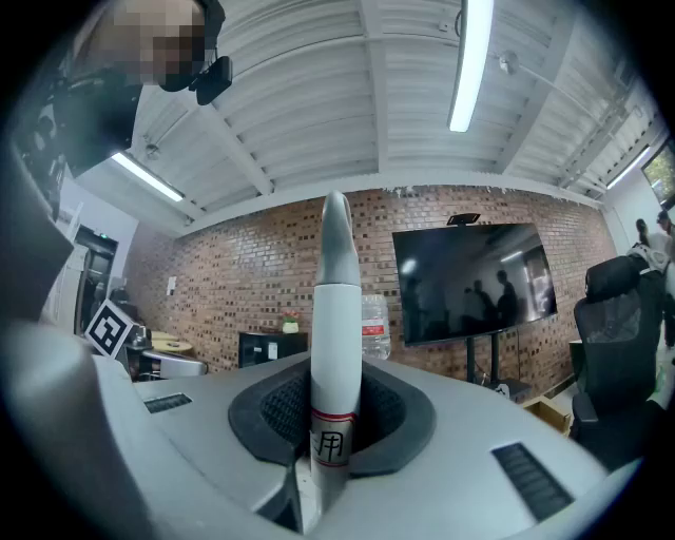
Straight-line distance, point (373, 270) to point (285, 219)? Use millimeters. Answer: Approx. 1197 millimeters
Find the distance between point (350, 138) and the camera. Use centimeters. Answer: Approx. 155.5 centimeters
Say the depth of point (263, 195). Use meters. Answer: Approx. 2.107 meters
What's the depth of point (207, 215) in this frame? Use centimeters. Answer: Approx. 234.3 centimeters
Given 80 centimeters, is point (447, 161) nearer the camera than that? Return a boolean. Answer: False
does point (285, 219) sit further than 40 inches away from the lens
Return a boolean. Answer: True
